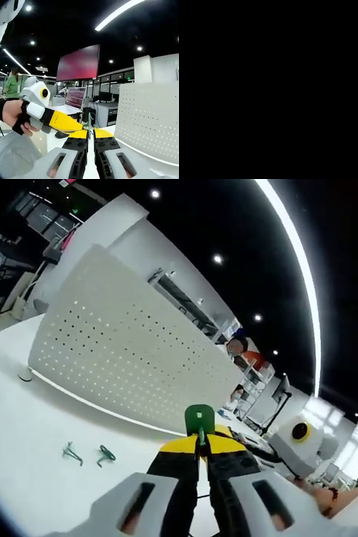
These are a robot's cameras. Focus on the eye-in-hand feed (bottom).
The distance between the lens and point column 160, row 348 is 44 cm.
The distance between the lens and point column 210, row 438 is 9 cm.
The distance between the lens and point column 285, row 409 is 465 cm.
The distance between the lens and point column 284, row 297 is 231 cm.
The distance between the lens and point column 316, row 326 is 166 cm.
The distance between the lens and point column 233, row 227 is 167 cm.
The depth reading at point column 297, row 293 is 200 cm.
